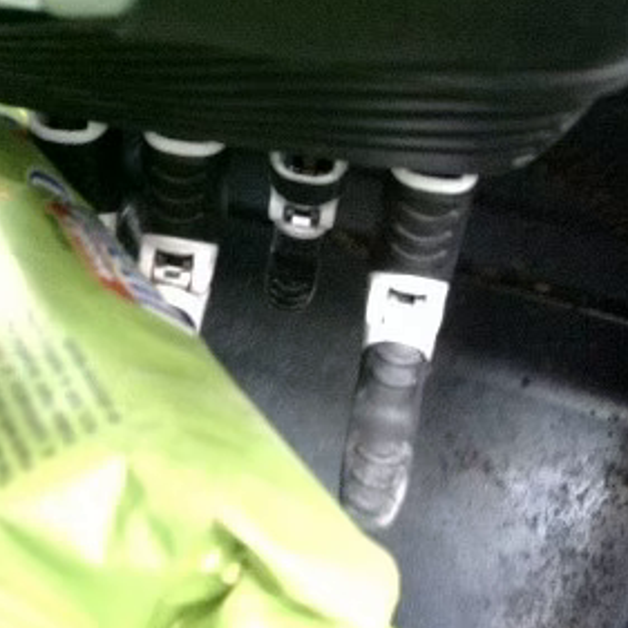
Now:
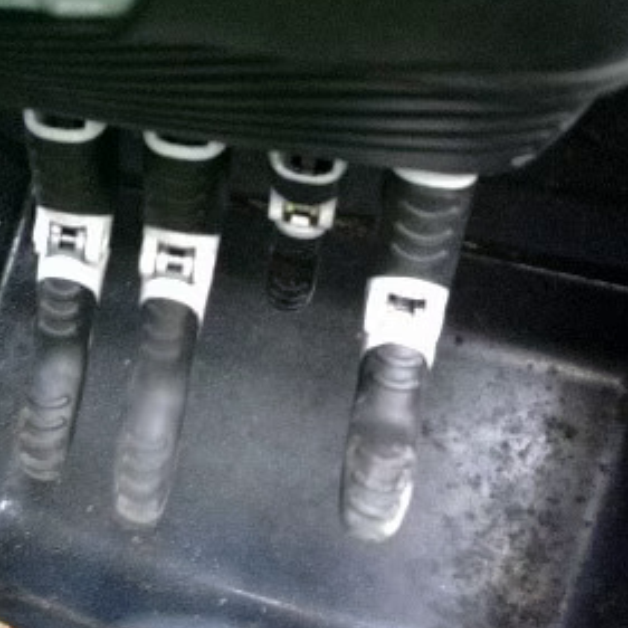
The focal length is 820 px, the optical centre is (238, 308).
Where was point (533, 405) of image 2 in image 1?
[593, 450]
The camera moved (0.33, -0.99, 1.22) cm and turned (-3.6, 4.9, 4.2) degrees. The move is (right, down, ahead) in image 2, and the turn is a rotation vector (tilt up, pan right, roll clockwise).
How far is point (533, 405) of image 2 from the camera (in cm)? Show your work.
Same point in image 1: (593, 450)
Lens distortion: too large to triangulate
Estimated depth ~ 31.2 cm
